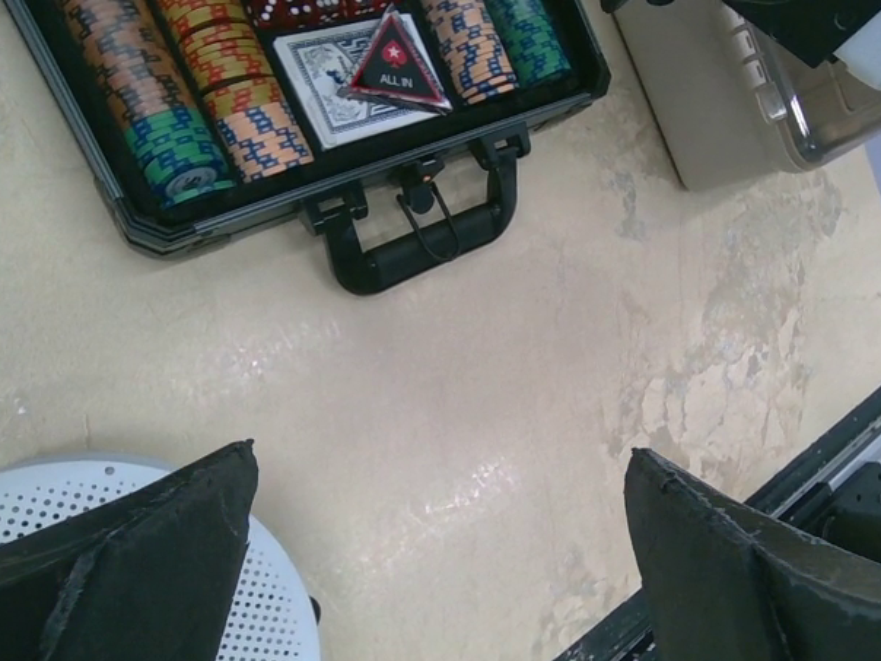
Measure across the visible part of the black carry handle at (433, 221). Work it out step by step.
Real size ≈ 6.1 cm
Edge pixels: (413, 165), (447, 260)
Size in the image = √((447 - 413)² + (260 - 165)²) = 101 px
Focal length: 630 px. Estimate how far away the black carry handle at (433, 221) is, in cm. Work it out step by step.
Distance = focal length · real size / size in the image = 630 · 6.1 / 101 = 38.0 cm
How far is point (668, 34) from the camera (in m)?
0.455
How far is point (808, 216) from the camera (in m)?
0.599
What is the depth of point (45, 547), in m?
0.085
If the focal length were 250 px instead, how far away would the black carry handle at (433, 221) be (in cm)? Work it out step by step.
Distance = focal length · real size / size in the image = 250 · 6.1 / 101 = 15.1 cm
